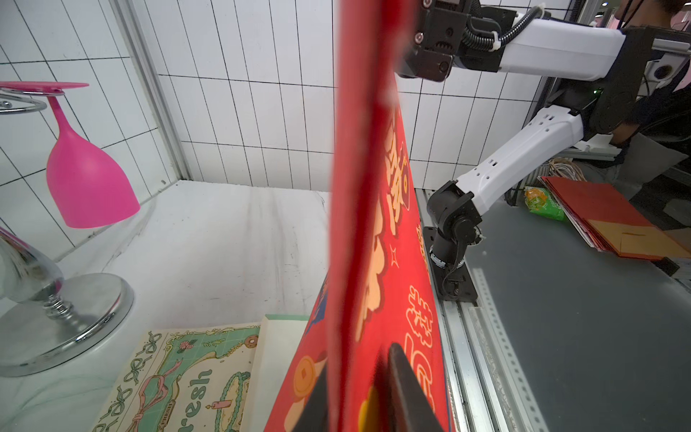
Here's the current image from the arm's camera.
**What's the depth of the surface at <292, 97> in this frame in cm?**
62.8 centimeters

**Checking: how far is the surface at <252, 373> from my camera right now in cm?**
31.0 centimeters

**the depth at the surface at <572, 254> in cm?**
53.1 centimeters

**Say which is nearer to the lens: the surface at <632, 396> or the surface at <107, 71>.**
the surface at <632, 396>

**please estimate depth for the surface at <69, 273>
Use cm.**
42.5 centimeters

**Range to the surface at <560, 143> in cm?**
38.0 centimeters

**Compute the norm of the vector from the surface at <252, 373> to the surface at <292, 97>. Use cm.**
57.6 centimeters

